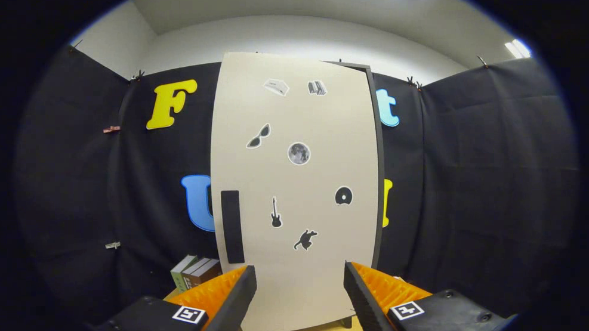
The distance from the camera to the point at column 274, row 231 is 25.8 centimetres.
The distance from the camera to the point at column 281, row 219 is 26.4 centimetres.
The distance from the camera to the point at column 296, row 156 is 28.0 centimetres.
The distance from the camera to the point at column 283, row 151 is 27.4 centimetres.
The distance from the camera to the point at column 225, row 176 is 24.4 centimetres.
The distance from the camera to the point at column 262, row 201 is 25.8 centimetres.
